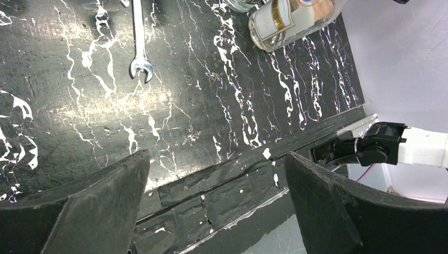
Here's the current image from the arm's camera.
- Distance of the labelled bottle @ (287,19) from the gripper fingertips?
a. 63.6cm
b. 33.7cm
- b. 33.7cm
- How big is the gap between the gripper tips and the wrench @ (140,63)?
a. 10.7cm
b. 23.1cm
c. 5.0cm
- b. 23.1cm
